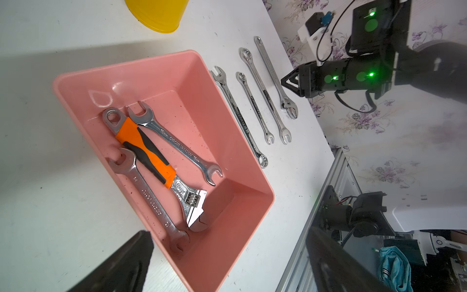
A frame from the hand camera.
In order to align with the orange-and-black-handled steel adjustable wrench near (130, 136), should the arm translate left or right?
left

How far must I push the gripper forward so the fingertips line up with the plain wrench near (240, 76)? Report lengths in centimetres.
35.5 cm

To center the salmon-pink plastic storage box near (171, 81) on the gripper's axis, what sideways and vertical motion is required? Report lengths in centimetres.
left 9.0 cm / up 5.5 cm

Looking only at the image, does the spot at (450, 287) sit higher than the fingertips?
no

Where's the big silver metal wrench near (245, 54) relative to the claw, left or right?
right

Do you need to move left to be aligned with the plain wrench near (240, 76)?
no

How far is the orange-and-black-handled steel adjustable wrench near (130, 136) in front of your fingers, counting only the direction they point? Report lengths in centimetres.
13.2 cm

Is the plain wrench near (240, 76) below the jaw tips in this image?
no

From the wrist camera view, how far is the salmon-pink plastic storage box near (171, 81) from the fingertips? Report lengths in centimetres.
22.5 cm

